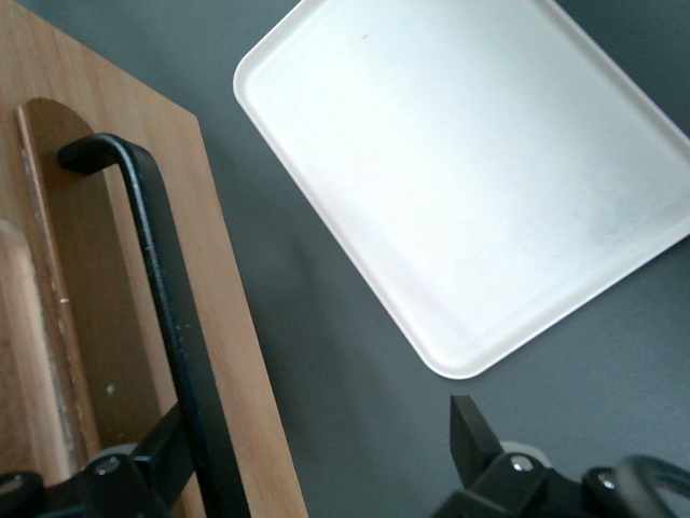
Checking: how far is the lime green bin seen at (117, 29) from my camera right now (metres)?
not in frame
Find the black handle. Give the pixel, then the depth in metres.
(174, 313), 0.128 metres
